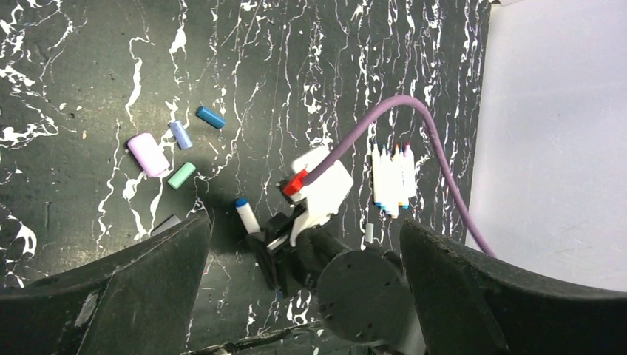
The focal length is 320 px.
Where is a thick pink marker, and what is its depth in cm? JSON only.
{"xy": [144, 148], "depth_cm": 30.6}
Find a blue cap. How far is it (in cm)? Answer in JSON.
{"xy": [242, 201], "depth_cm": 38.8}
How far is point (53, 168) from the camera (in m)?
0.276
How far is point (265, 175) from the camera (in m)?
0.413
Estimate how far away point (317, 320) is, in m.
0.490
